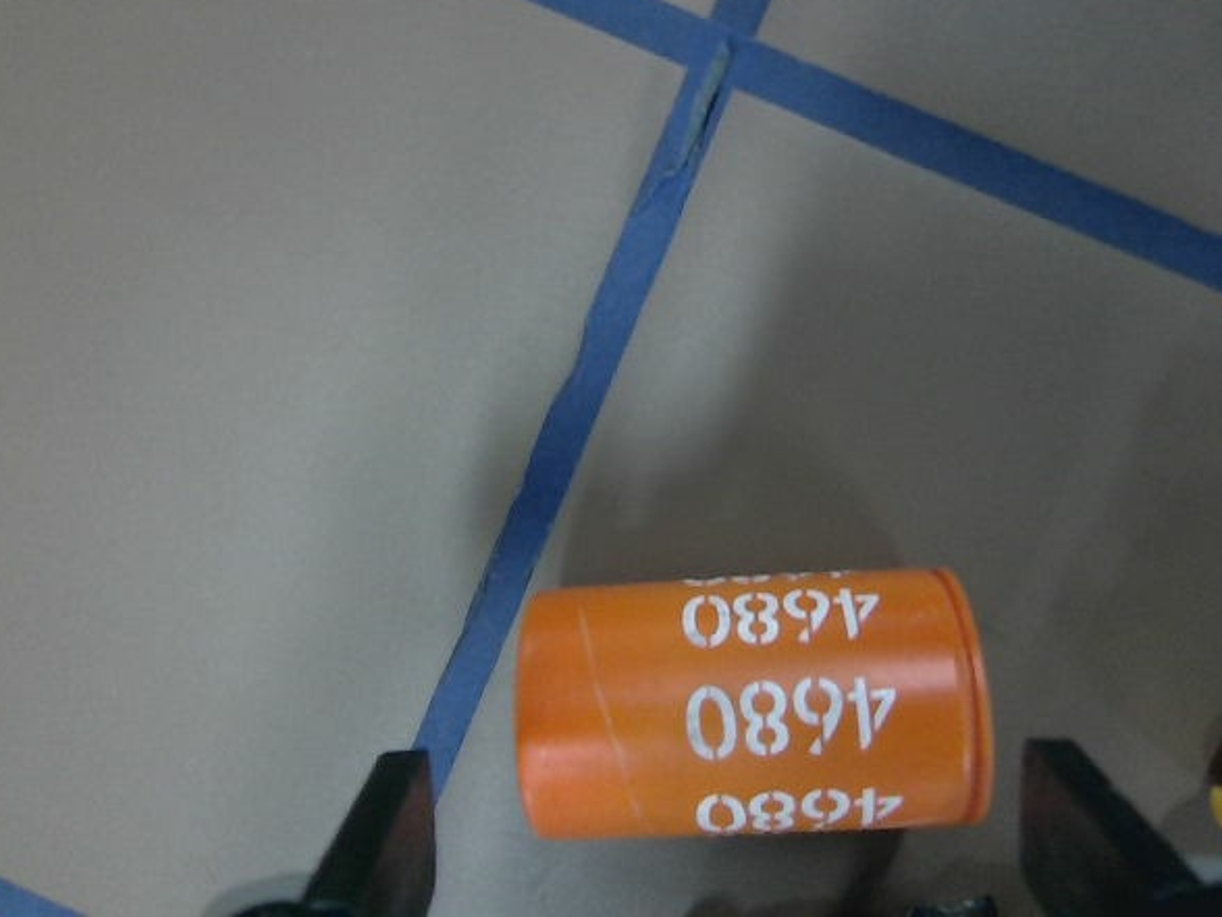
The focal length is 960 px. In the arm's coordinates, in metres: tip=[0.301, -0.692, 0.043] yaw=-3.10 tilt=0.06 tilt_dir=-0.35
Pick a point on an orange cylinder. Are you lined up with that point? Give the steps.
Orange cylinder: at (751, 708)
Going straight down, the gripper lands at: (718, 761)
Offset right in the image ≈ 0.006 m
Offset up in the image ≈ 0.009 m
Image right, in the arm's axes = (cos(yaw), sin(yaw)) = (cos(-3.10), sin(-3.10)) = (-0.999, -0.042)
Image up, in the arm's axes = (-sin(yaw), cos(yaw)) = (0.042, -0.999)
Move = offset right × image right + offset up × image up = 0.006 × (-0.999, -0.042) + 0.009 × (0.042, -0.999) = (-0.006, -0.009) m
Target = tip + move = (0.301, -0.692) + (-0.006, -0.009) = (0.295, -0.701) m
Distance to move = √((-0.006)² + (-0.009)²) = 0.011 m
Lined up (within 0.02 m)? 0.011 < 0.02, so yes
